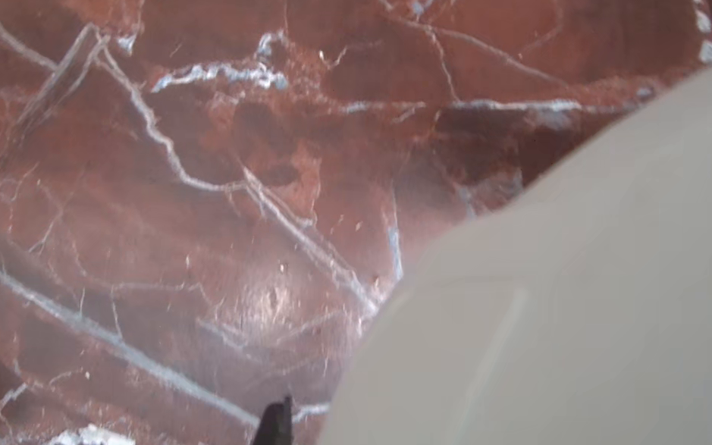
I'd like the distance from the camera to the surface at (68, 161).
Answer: About 21.0 cm
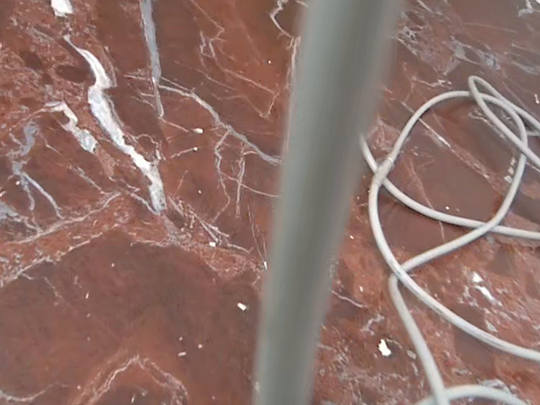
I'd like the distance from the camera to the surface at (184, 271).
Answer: About 21.5 cm
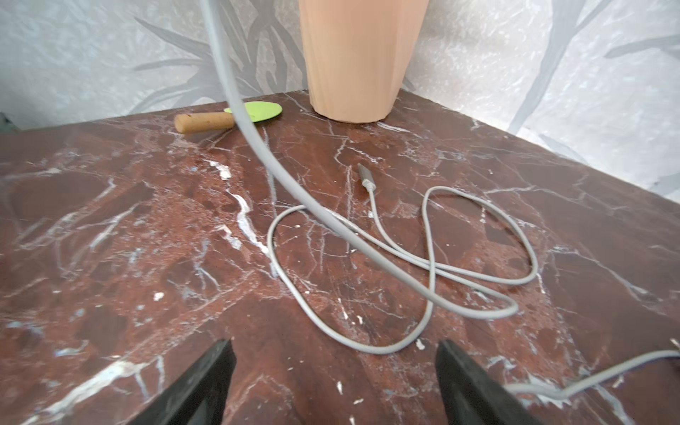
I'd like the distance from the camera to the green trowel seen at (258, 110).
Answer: About 41.7 cm
